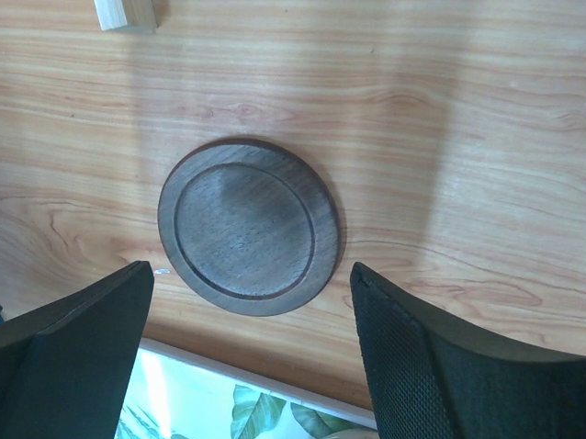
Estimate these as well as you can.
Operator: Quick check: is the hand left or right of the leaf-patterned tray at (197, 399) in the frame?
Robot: right
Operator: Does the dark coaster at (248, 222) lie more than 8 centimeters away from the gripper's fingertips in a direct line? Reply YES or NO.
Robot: NO.
